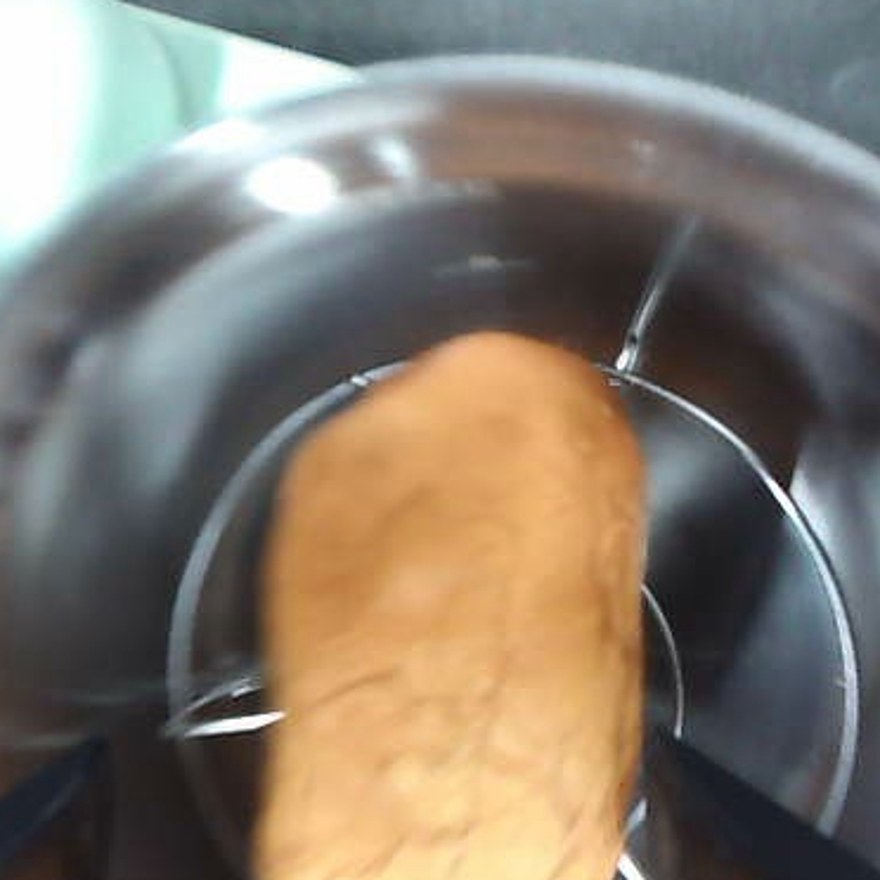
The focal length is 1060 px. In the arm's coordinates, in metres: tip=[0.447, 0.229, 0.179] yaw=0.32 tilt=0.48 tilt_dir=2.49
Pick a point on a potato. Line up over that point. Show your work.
Potato: at (450, 675)
Where the gripper would land: (400, 756)
Offset right in the image: about 0.005 m
Offset up in the image: about 0.010 m
Image right, in the arm's axes = (cos(yaw), sin(yaw)) = (cos(0.32), sin(0.32)) = (0.949, 0.315)
Image up, in the arm's axes = (-sin(yaw), cos(yaw)) = (-0.315, 0.949)
Move = offset right * image right + offset up * image up = 0.005 * (0.949, 0.315) + 0.010 * (-0.315, 0.949) = (0.002, 0.011) m
New position = tip + move = (0.447, 0.229) + (0.002, 0.011) = (0.449, 0.240) m
Length of the move = sqrt(0.002^2 + 0.011^2) = 0.011 m
Lined up already (within 0.02 m)? 0.011 < 0.02, so yes
